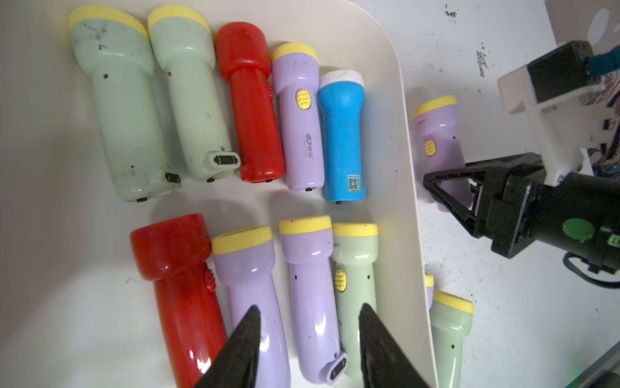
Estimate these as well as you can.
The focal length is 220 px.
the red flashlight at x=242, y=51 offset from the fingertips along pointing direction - 14 cm
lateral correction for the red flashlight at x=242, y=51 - Left
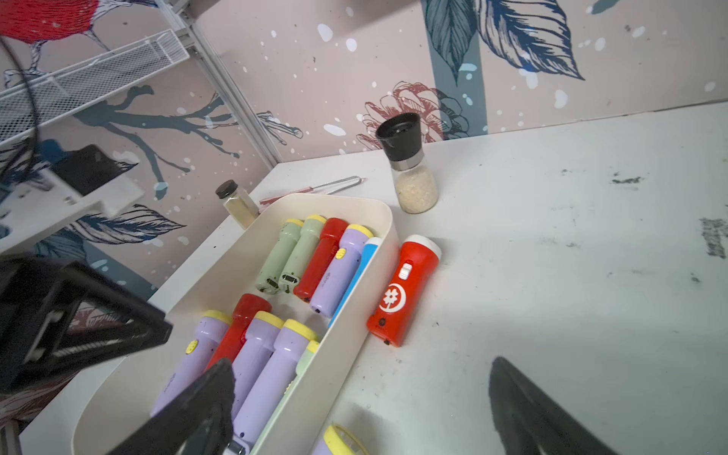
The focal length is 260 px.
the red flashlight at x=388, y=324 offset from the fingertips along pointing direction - 13 cm
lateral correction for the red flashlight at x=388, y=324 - Right
